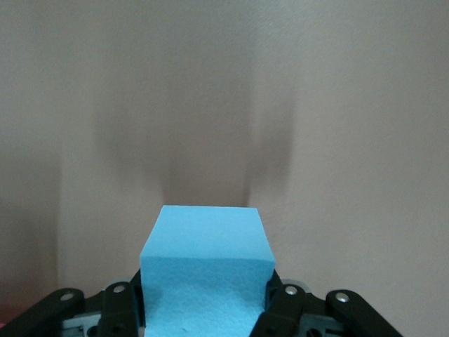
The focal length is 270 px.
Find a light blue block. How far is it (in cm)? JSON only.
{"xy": [208, 259], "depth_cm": 11.3}
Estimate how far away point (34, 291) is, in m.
0.227
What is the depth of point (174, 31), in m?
0.190
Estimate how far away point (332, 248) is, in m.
0.212
